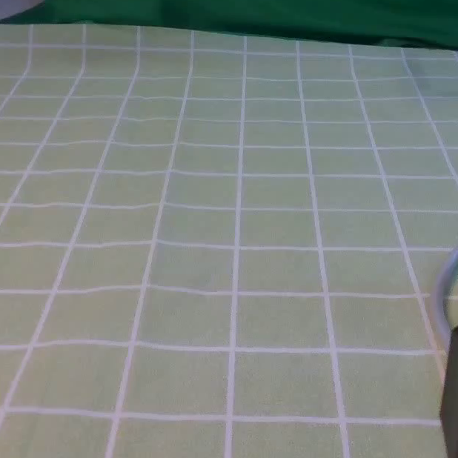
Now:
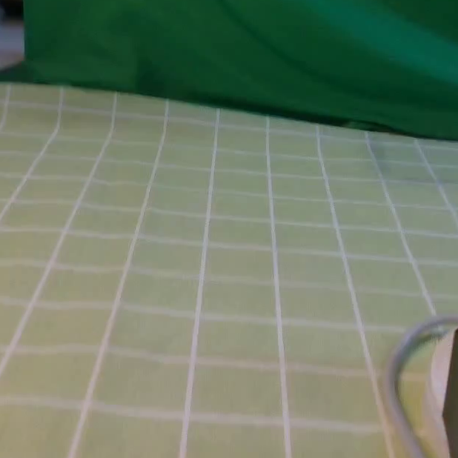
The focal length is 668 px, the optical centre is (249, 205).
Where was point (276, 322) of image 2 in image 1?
[317, 249]
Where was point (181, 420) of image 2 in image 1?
[228, 353]
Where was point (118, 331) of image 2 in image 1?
[159, 268]
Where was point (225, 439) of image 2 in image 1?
[272, 368]
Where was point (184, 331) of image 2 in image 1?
[225, 264]
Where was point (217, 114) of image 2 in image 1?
[244, 41]
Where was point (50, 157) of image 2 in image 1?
[77, 98]
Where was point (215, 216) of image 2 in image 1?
[248, 146]
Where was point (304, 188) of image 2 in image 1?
[339, 111]
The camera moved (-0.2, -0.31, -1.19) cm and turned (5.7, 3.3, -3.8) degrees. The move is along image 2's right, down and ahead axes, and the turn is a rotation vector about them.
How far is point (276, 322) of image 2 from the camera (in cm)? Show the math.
In image 1: (317, 249)
Lens distortion: small
Without the rotation = (317, 249) rotated by (-5.7, -3.3, 3.8) degrees = (274, 319)
Disparity in y = 319 - 322 = -3 px, too small to triangulate
Depth by eye: about 39.2 cm
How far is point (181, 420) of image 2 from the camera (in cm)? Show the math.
In image 1: (228, 353)
Lens distortion: small
Without the rotation = (228, 353) rotated by (-5.7, -3.3, 3.8) degrees = (176, 422)
Disparity in x = 176 - 181 = -5 px, too small to triangulate
Depth by eye: about 32.0 cm
